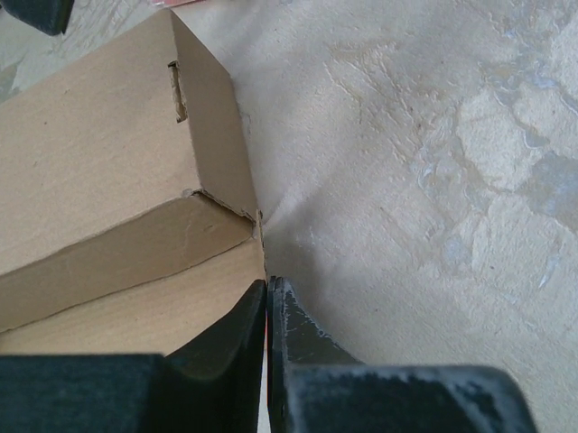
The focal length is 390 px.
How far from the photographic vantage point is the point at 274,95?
0.199 m

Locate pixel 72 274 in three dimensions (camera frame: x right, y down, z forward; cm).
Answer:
(-9.3, 2.5, 16.7)

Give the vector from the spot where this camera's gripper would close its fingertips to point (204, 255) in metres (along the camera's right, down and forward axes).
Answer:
(-0.033, -0.008, 0.030)

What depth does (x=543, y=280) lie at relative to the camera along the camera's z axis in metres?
0.134

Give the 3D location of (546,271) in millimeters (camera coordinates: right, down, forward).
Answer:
(91, 20, 134)

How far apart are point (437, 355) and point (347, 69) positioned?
5.27 inches

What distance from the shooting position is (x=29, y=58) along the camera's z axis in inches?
11.36

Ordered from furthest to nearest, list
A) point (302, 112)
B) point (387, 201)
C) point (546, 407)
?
point (302, 112) > point (387, 201) > point (546, 407)

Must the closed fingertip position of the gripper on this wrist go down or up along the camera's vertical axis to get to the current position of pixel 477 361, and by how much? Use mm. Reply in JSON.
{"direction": "down", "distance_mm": 25}

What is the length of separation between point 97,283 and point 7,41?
24.8cm

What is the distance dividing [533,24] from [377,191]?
9.6 cm

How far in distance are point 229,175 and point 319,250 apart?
49 millimetres

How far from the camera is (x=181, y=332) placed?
17.7 centimetres

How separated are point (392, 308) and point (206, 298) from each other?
0.083m

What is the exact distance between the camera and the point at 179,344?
0.176m

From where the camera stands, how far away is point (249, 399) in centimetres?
8.2

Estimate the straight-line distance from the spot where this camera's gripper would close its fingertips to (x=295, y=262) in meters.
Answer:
0.023

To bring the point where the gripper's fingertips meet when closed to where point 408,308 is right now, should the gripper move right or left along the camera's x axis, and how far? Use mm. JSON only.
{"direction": "right", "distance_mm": 52}

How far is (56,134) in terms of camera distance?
0.168 meters

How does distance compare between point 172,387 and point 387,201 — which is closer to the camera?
point 172,387

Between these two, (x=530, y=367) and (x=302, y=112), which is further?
(x=302, y=112)

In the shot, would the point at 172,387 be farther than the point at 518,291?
No

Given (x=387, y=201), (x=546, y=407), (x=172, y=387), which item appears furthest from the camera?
(x=387, y=201)

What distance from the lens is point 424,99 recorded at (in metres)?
0.169

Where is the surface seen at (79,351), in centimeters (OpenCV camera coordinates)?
(-10.5, 6.8, 19.4)

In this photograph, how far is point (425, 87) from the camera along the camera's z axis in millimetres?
170

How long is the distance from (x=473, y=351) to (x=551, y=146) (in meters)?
0.083
